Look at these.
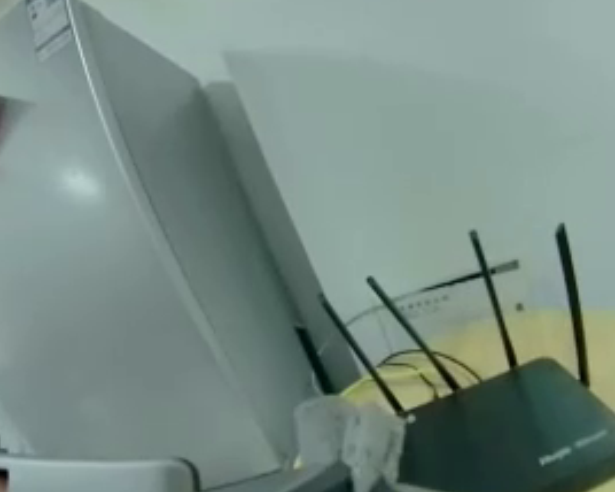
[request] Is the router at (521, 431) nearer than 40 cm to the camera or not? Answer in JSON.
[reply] {"answer": true}
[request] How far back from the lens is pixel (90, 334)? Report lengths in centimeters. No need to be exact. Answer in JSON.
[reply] {"answer_cm": 49}
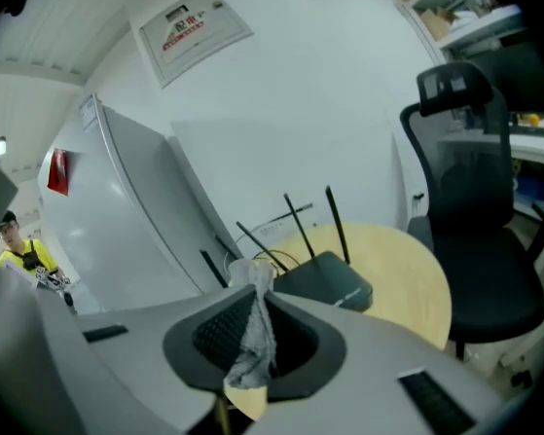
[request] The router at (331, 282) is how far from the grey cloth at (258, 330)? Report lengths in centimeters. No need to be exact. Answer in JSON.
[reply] {"answer_cm": 25}
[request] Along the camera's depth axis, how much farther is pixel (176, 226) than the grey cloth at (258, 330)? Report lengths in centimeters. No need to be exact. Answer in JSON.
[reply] {"answer_cm": 40}
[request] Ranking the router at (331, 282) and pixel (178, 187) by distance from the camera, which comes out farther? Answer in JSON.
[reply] {"answer": "pixel (178, 187)"}
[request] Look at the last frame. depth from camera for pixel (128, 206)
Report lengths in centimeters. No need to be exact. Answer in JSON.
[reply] {"answer_cm": 30}
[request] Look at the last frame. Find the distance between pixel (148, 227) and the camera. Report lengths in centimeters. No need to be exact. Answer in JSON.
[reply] {"answer_cm": 34}
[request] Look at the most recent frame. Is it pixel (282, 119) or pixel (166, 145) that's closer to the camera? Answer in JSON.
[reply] {"answer": "pixel (282, 119)"}
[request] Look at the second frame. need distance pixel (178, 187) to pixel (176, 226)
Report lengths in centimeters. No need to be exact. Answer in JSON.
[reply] {"answer_cm": 28}
